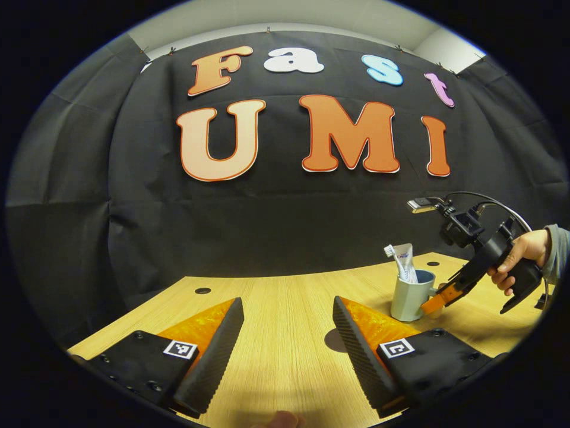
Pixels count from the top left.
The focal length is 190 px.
Of the cup at column 408, row 294 and the spot at pixel column 327, row 309, the more remote from the camera is the spot at pixel column 327, row 309.
Between the spot at pixel column 363, row 99 and the spot at pixel column 360, row 329, the one more in the foreground is the spot at pixel column 360, row 329.
The z-distance from the camera to the spot at pixel column 243, row 88 is 54.2 cm.
The estimated depth of the spot at pixel column 219, row 118 from the camera is 55.7 cm.
The spot at pixel column 231, row 214 is at a depth of 60.7 cm.
